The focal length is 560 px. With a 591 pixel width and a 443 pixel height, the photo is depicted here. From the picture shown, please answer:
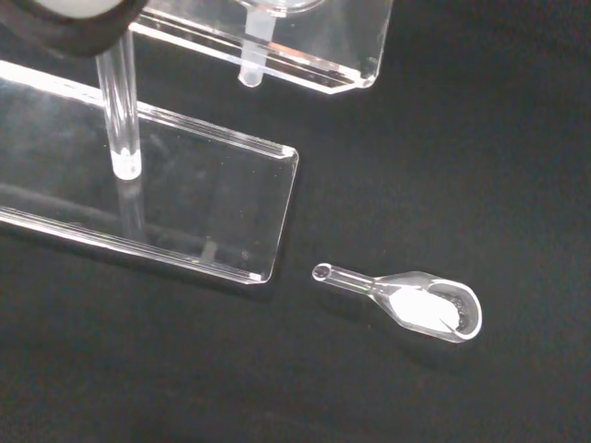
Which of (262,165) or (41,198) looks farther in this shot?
(262,165)

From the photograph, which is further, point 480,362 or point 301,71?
point 480,362

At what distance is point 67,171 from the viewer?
0.335m

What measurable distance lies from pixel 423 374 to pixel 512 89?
0.239 metres

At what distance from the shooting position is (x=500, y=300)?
0.369 metres

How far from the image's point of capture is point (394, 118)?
1.335ft

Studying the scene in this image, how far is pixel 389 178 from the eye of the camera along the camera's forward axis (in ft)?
1.266

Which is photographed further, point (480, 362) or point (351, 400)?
point (480, 362)

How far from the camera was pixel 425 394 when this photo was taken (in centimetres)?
33.3

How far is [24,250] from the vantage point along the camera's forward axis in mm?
314

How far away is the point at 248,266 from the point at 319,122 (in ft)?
0.389

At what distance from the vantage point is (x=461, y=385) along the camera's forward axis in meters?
0.340

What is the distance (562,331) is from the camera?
1.215 ft

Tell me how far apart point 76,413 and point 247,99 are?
0.219 metres

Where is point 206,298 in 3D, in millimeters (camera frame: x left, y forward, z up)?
(53, 326, -44)

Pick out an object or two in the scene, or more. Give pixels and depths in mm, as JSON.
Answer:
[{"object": "funnel stem", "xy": [251, 57], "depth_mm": 177}, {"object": "scoop", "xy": [410, 302], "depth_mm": 345}]

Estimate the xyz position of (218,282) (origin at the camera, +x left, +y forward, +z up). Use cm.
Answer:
(4.7, 33.1, -3.6)

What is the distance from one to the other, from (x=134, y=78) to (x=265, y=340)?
15.8 centimetres
